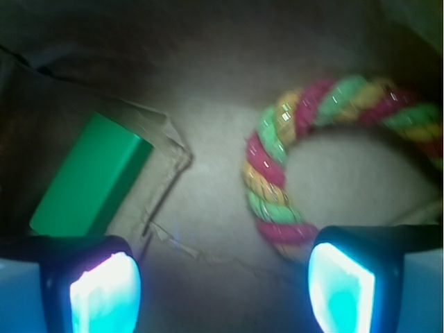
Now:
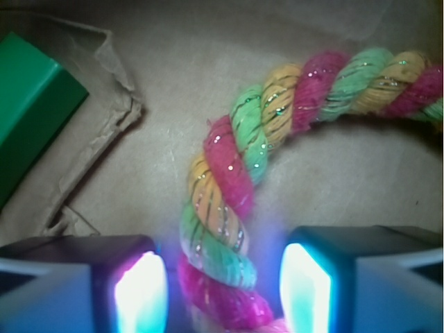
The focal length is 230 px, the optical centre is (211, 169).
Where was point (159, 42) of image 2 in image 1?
[195, 108]
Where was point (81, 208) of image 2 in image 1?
[159, 222]
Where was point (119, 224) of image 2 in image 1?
[184, 229]
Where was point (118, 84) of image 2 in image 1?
[173, 141]
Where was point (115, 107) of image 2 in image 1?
[173, 156]
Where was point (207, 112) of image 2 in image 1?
[232, 153]
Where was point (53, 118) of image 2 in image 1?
[136, 168]
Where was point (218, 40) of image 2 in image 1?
[234, 104]
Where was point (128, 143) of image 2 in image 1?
[184, 178]
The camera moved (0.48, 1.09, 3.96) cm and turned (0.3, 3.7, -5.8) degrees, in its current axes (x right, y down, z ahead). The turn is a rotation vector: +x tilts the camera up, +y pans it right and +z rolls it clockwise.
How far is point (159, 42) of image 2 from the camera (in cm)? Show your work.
Same point in image 1: (195, 108)
Lens distortion: small
With the camera's turn undone = (195, 108) rotated by (-0.3, -3.7, 5.8) degrees = (186, 107)
Shift in y = 107 - 42 = 65 px
Pixels from centre = 107 - 169 = -62 px
Depth = (focal length × move down - pixels from centre × move ahead) / shift = (230 × 1.09 - (-62) × 3.96) / 65 = (250.7 - (-245.52)) / 65 = 496.22 / 65 = 7.6 cm
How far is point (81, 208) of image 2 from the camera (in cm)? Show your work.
Same point in image 1: (159, 222)
Lens distortion: small
With the camera's turn undone = (159, 222) rotated by (-0.3, -3.7, 5.8) degrees = (138, 218)
Shift in x = 138 - 81 = 57 px
Pixels from centre = 138 - 211 = -73 px
Depth = (focal length × move right - pixels from centre × move ahead) / shift = (230 × 0.48 - (-73) × 3.96) / 57 = (110.4 - (-289.08)) / 57 = 399.48 / 57 = 7.0 cm
